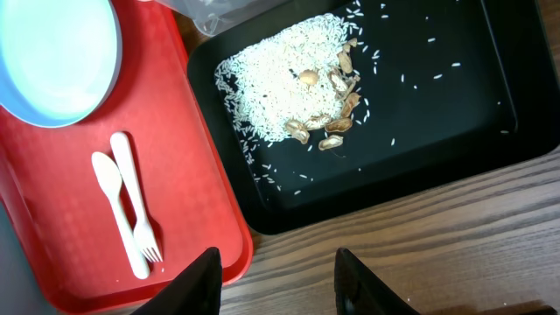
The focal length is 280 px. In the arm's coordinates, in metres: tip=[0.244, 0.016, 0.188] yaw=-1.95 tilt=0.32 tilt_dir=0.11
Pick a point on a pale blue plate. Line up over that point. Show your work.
Pale blue plate: at (61, 44)
Where the gripper would land: (308, 164)
Error right in the image ~ -0.277 m
Error up in the image ~ 0.126 m
Image right, in the arm's axes = (cos(yaw), sin(yaw)) = (cos(-1.95), sin(-1.95)) = (-0.370, -0.929)
Image up, in the arm's axes = (-sin(yaw), cos(yaw)) = (0.929, -0.370)
Move = error right * image right + error up * image up = -0.277 * (-0.370, -0.929) + 0.126 * (0.929, -0.370) = (0.220, 0.211) m
Target = tip + move = (0.244, 0.016) + (0.220, 0.211) = (0.464, 0.227) m
Length of the move = sqrt(0.220**2 + 0.211**2) = 0.305 m
Lined up before the move (within 0.02 m)? 0.305 >= 0.02, so no
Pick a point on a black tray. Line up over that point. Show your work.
Black tray: at (473, 123)
Where the gripper would land: (308, 164)
Error right in the image ~ 0.149 m
Error up in the image ~ 0.043 m
Image right, in the arm's axes = (cos(yaw), sin(yaw)) = (cos(-1.95), sin(-1.95)) = (-0.370, -0.929)
Image up, in the arm's axes = (-sin(yaw), cos(yaw)) = (0.929, -0.370)
Move = error right * image right + error up * image up = 0.149 * (-0.370, -0.929) + 0.043 * (0.929, -0.370) = (-0.015, -0.154) m
Target = tip + move = (0.244, 0.016) + (-0.015, -0.154) = (0.229, -0.138) m
Length of the move = sqrt((-0.015)**2 + (-0.154)**2) = 0.155 m
Lined up before the move (within 0.02 m)? 0.155 >= 0.02, so no
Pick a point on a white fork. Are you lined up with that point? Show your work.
White fork: at (144, 237)
Where the gripper would land: (308, 164)
Error right in the image ~ -0.187 m
Error up in the image ~ -0.093 m
Image right, in the arm's axes = (cos(yaw), sin(yaw)) = (cos(-1.95), sin(-1.95)) = (-0.370, -0.929)
Image up, in the arm's axes = (-sin(yaw), cos(yaw)) = (0.929, -0.370)
Move = error right * image right + error up * image up = -0.187 * (-0.370, -0.929) + (-0.093) * (0.929, -0.370) = (-0.017, 0.208) m
Target = tip + move = (0.244, 0.016) + (-0.017, 0.208) = (0.227, 0.224) m
Length of the move = sqrt((-0.017)**2 + 0.208**2) = 0.209 m
Lined up (within 0.02 m)? 0.209 >= 0.02, so no
